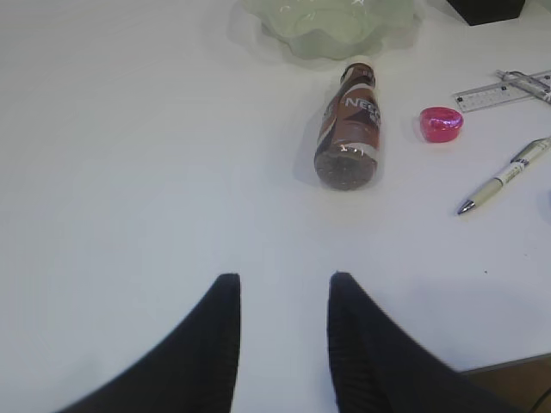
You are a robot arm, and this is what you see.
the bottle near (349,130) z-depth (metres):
0.380
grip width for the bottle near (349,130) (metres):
0.055
